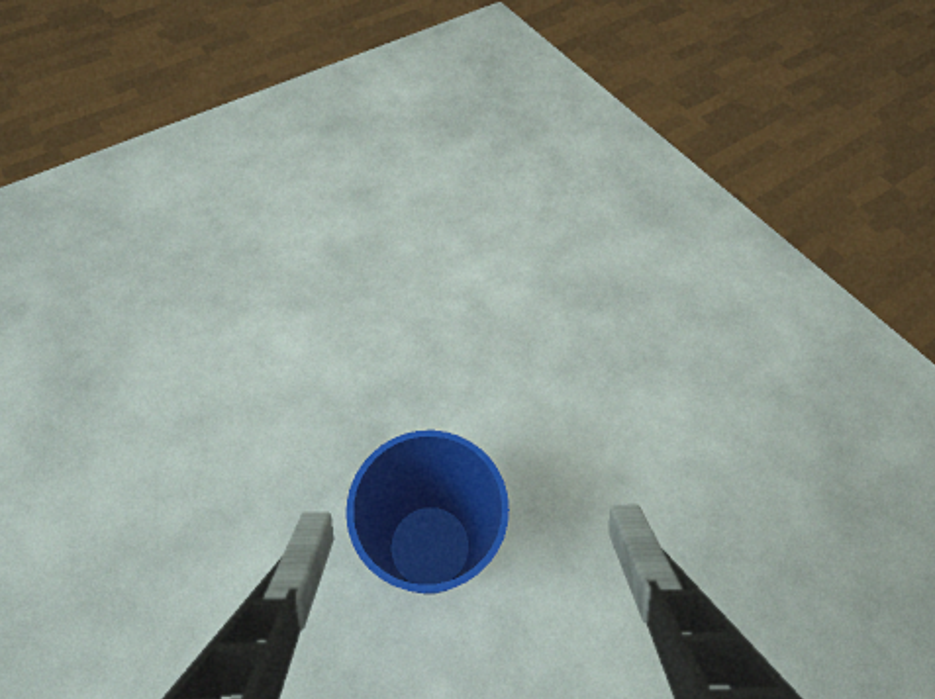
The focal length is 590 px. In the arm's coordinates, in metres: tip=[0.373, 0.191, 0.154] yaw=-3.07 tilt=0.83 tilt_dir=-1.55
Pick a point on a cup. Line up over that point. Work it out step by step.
Cup: pixel (428, 512)
Where the gripper would land if it went straight down: (452, 611)
Error right in the image ≈ -0.012 m
Error up in the image ≈ 0.050 m
Image right, in the arm's axes = (cos(yaw), sin(yaw)) = (cos(-3.07), sin(-3.07)) = (-0.997, -0.072)
Image up, in the arm's axes = (-sin(yaw), cos(yaw)) = (0.072, -0.997)
Move = error right × image right + error up × image up = -0.012 × (-0.997, -0.072) + 0.050 × (0.072, -0.997) = (0.016, -0.049) m
Target = tip + move = (0.373, 0.191) + (0.016, -0.049) = (0.389, 0.142) m
Length of the move = √(0.016² + (-0.049)²) = 0.052 m
Lined up to begin with (within 0.02 m)? 0.052 ≥ 0.02, so no
